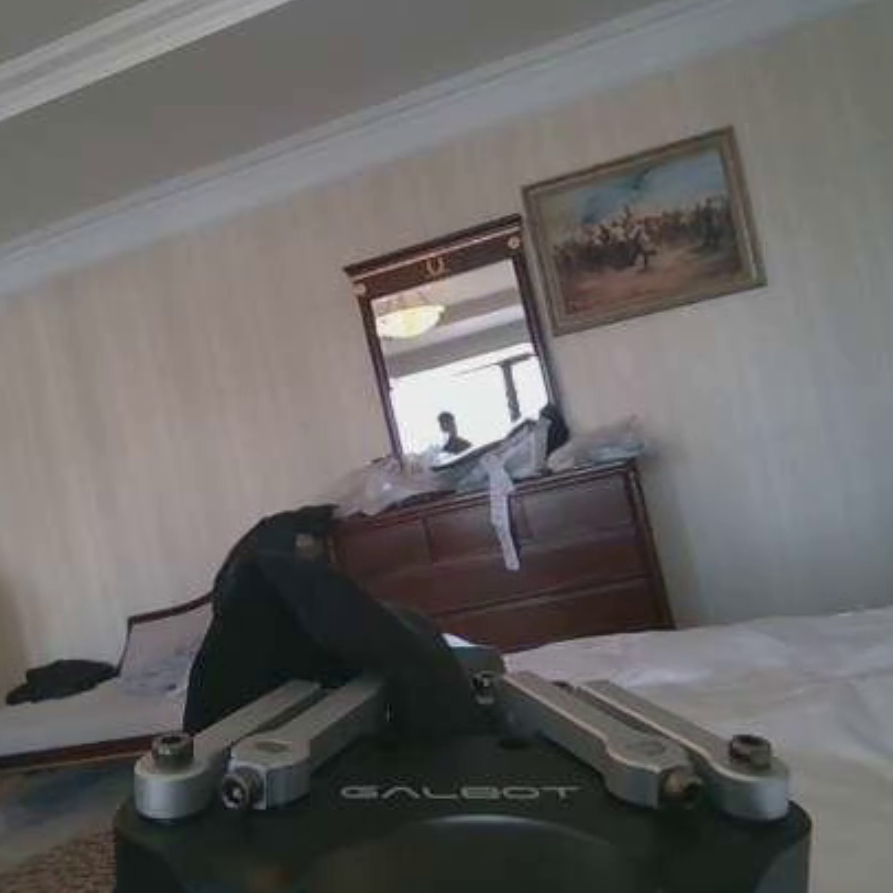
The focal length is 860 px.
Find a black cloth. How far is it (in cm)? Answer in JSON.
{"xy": [62, 678], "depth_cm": 386.8}
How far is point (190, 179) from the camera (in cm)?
381.2
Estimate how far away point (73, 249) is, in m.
4.046
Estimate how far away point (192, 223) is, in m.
3.863
